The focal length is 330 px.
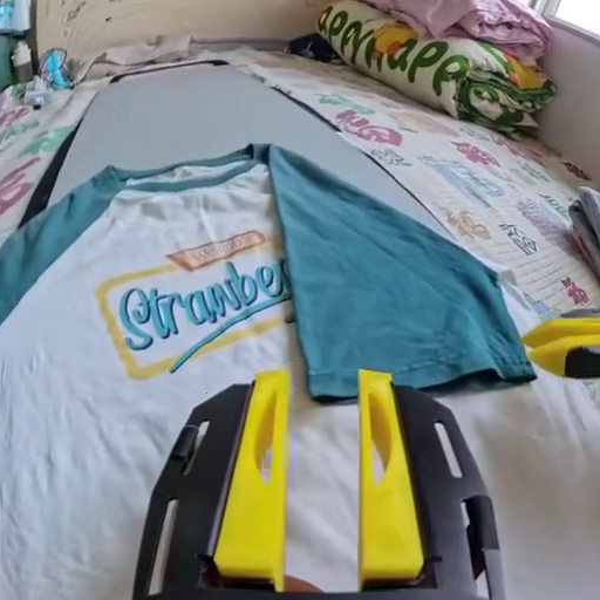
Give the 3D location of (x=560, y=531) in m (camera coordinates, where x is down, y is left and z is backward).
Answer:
(0.241, -0.292, -0.230)

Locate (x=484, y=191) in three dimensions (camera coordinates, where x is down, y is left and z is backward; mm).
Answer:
(-321, -496, -817)

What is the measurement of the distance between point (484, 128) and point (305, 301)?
5.775ft

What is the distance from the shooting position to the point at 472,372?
35.6cm

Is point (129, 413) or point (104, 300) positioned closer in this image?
point (129, 413)

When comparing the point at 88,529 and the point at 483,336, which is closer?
the point at 88,529

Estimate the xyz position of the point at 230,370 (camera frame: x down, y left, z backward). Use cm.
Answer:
(7.2, 7.4, -33.7)

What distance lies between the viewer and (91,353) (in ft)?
1.11

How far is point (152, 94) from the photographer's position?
1119 mm

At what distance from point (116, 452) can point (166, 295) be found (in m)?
0.20

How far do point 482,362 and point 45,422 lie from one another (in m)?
0.51

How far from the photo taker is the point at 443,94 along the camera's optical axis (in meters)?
1.41

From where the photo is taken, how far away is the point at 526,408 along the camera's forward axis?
33.5 centimetres

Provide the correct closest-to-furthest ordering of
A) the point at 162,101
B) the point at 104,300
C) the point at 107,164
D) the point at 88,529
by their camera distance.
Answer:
1. the point at 88,529
2. the point at 104,300
3. the point at 107,164
4. the point at 162,101

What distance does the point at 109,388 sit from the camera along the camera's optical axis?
1.025 feet

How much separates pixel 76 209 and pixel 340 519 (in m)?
0.63

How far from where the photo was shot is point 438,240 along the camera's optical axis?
1.695ft

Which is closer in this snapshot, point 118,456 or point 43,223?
point 118,456

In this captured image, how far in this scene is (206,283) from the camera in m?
0.42

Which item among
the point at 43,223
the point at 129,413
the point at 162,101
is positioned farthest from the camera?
the point at 162,101

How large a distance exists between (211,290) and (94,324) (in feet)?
0.51

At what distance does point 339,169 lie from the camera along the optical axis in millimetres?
680

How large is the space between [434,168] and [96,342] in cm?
88.0
